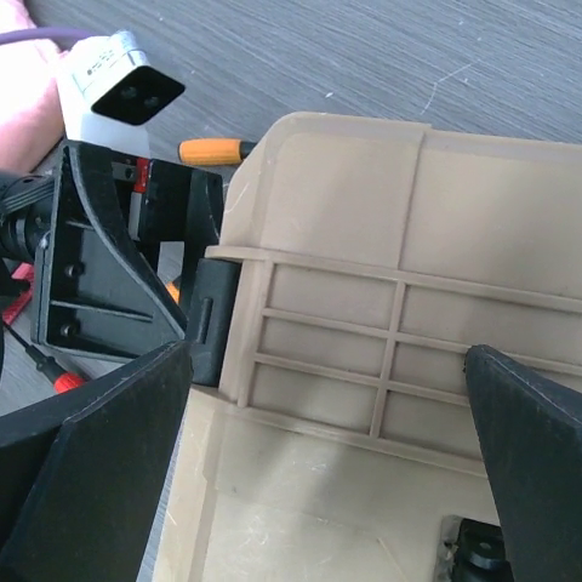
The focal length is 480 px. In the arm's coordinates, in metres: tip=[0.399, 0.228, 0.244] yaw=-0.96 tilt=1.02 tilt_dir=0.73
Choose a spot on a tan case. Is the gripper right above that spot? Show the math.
Tan case: at (397, 245)
Going straight down, the gripper lands at: (334, 354)
Offset right in the image ≈ 0.022 m
Offset up in the image ≈ 0.037 m
Image right, in the arm's axes = (cos(yaw), sin(yaw)) = (cos(-0.96), sin(-0.96)) = (0.574, -0.819)
Image up, in the arm's axes = (-sin(yaw), cos(yaw)) = (0.819, 0.574)
Move = offset right × image right + offset up × image up = 0.022 × (0.574, -0.819) + 0.037 × (0.819, 0.574) = (0.043, 0.003) m
Target = tip + move = (0.399, 0.228) + (0.043, 0.003) = (0.442, 0.231) m
Length of the move = √(0.043² + 0.003²) = 0.043 m
Lined up (within 0.02 m)? 0.043 ≥ 0.02, so no
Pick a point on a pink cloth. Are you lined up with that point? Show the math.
Pink cloth: at (6, 114)
Going straight down, the gripper lands at: (334, 354)
Offset right in the image ≈ -0.324 m
Offset up in the image ≈ 0.212 m
Image right, in the arm's axes = (cos(yaw), sin(yaw)) = (cos(-0.96), sin(-0.96)) = (0.574, -0.819)
Image up, in the arm's axes = (-sin(yaw), cos(yaw)) = (0.819, 0.574)
Move = offset right × image right + offset up × image up = -0.324 × (0.574, -0.819) + 0.212 × (0.819, 0.574) = (-0.012, 0.387) m
Target = tip + move = (0.399, 0.228) + (-0.012, 0.387) = (0.387, 0.615) m
Length of the move = √((-0.012)² + 0.387²) = 0.387 m
Lined up (within 0.02 m)? 0.387 ≥ 0.02, so no
